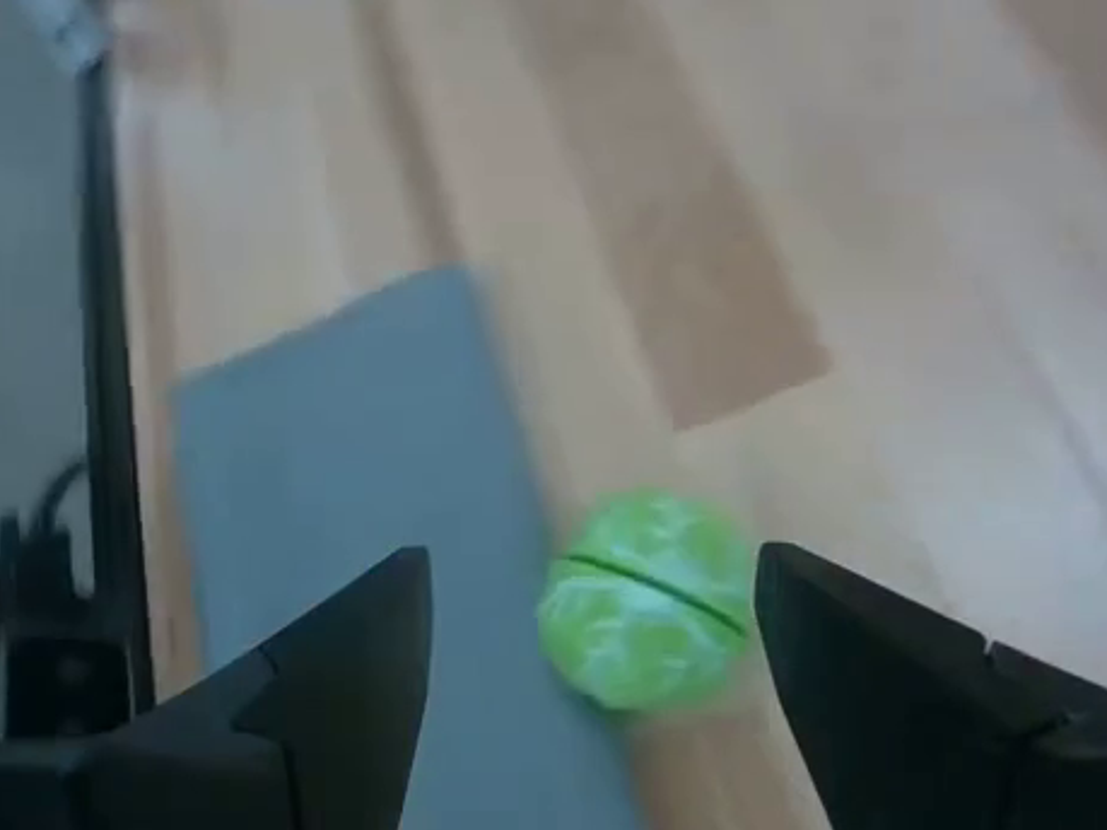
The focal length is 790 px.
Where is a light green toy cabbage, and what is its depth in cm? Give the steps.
Pixel: (645, 604)
Edges: (596, 701), (701, 505)
Apparent span = sqrt((701 - 596)^2 + (701 - 505)^2) = 222 px
True span: about 5.0 cm
Distance from the camera = focal length * true span / apparent span = 790 * 5.0 / 222 = 17.8 cm
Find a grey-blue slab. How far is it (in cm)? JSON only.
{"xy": [350, 437], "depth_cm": 24.3}
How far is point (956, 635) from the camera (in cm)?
7.4
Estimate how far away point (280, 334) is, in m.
0.29
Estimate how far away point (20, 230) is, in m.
0.36
